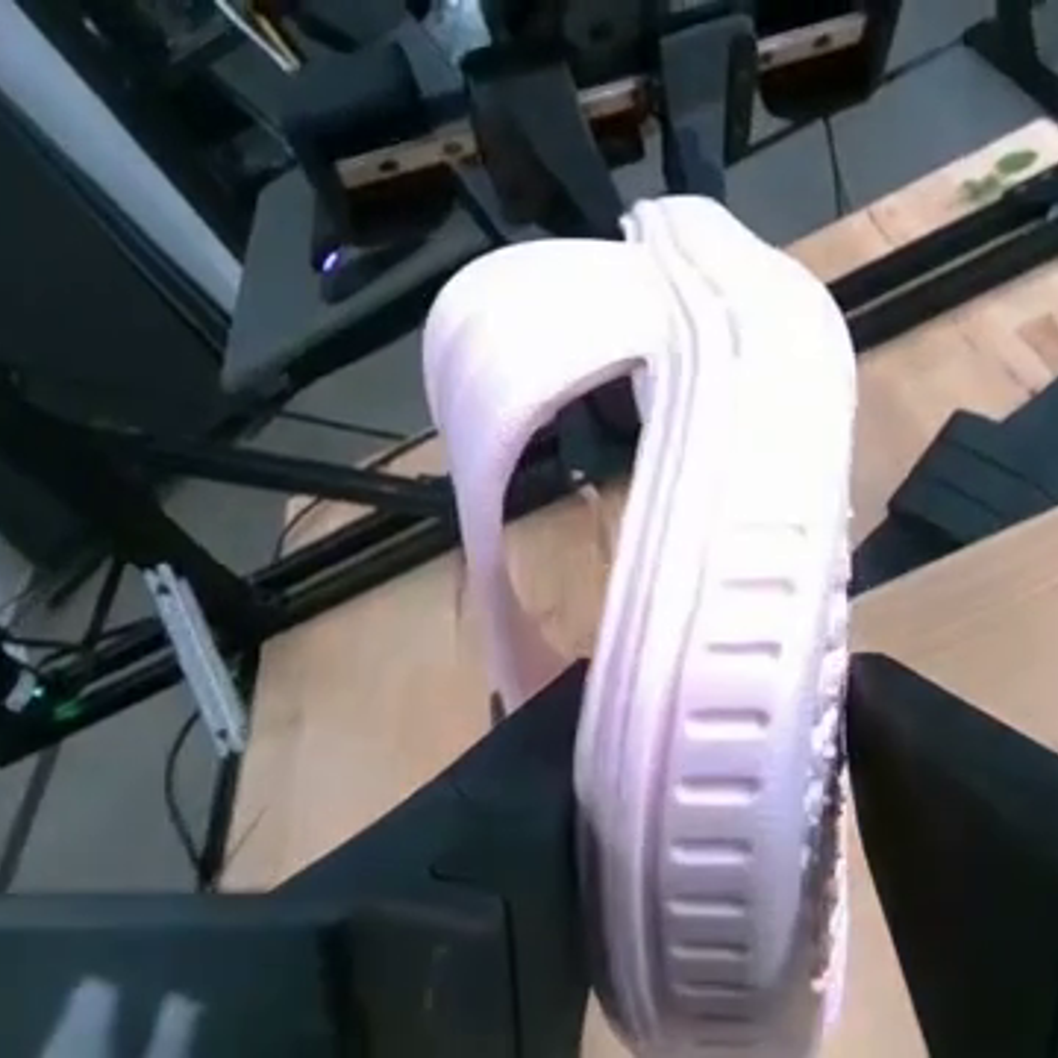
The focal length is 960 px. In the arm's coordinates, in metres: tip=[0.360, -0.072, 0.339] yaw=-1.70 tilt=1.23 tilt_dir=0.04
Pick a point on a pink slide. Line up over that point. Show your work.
Pink slide: at (683, 307)
Spot straight below the gripper: (744, 693)
Error right in the image ~ 0.008 m, ignoring height (the point only appears left of the landing spot because of the viewpoint)
Error up in the image ~ 0.023 m
Image right, in the arm's axes = (cos(yaw), sin(yaw)) = (cos(-1.70), sin(-1.70)) = (-0.129, -0.992)
Image up, in the arm's axes = (-sin(yaw), cos(yaw)) = (0.992, -0.129)
Move = error right * image right + error up * image up = 0.008 * (-0.129, -0.992) + 0.023 * (0.992, -0.129) = (0.022, -0.011) m
New position = tip + move = (0.360, -0.072) + (0.022, -0.011) = (0.382, -0.083) m
Distance to move = sqrt(0.022**2 + (-0.011)**2) = 0.025 m
Already lined up (within 0.02 m)? 0.025 >= 0.02, so no
